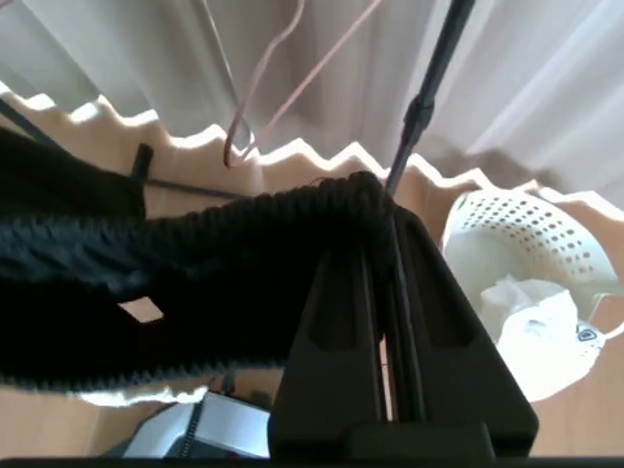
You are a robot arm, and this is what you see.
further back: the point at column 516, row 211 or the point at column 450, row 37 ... the point at column 516, row 211
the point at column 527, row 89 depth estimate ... 82 centimetres
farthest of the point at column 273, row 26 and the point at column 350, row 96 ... the point at column 350, row 96
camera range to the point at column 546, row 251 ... 114 centimetres
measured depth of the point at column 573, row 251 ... 106 centimetres
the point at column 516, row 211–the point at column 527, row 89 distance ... 37 centimetres
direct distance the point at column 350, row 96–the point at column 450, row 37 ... 70 centimetres
